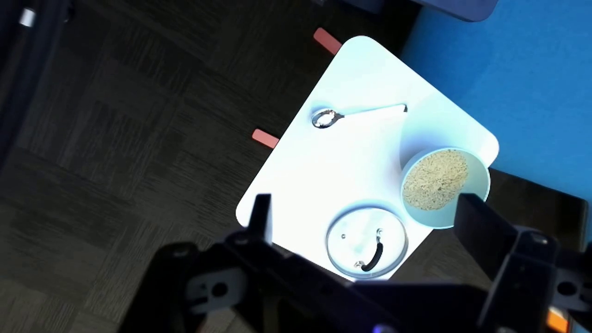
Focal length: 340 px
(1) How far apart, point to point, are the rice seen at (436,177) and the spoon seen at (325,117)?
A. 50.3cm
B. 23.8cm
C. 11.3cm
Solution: B
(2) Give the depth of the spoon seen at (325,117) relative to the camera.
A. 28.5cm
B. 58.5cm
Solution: B
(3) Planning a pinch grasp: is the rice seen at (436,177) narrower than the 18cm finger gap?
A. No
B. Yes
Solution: B
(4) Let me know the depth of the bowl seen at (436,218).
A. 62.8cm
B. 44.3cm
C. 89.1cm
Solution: A
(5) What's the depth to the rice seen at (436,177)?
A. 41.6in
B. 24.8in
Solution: B
